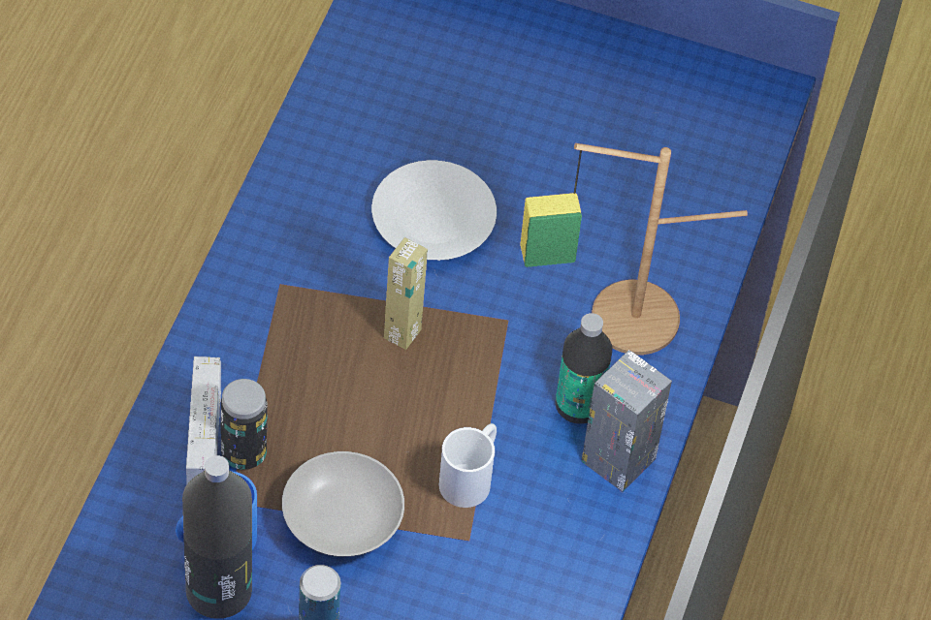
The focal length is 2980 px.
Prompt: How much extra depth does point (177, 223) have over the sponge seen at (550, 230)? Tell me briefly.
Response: Around 1.47 metres deeper.

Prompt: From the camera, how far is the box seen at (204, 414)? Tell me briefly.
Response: Estimated at 4.02 metres.

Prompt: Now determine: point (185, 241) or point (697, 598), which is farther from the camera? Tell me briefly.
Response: Point (185, 241), it's more distant.

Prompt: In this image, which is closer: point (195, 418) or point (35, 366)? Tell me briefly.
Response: Point (195, 418) sits closer.

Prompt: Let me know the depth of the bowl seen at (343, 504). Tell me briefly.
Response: It's roughly 4.06 metres from the lens.

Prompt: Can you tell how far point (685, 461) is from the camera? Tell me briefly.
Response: Its depth is about 5.22 metres.

